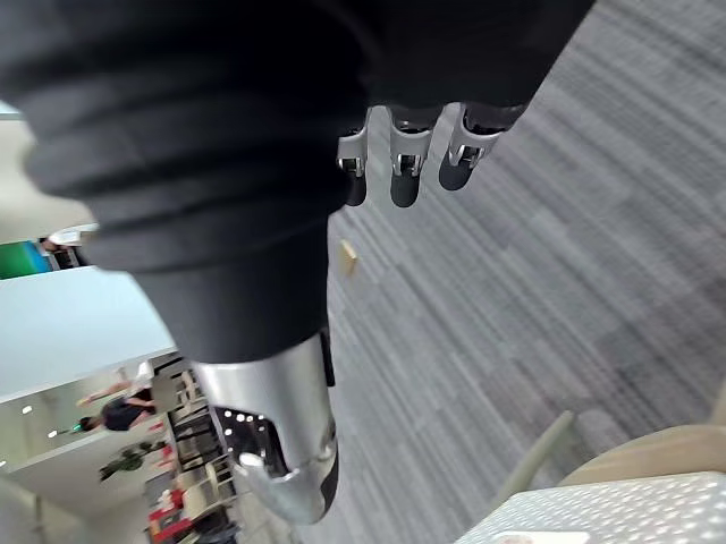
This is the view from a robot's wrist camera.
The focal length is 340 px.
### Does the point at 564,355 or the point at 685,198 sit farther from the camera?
point at 564,355

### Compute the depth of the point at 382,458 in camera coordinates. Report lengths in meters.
1.435

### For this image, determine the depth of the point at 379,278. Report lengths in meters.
1.156

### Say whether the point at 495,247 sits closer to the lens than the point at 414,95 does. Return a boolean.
False

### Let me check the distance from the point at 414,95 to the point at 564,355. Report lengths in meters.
0.805

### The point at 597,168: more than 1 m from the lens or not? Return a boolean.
False

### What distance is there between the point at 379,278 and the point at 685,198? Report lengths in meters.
0.774

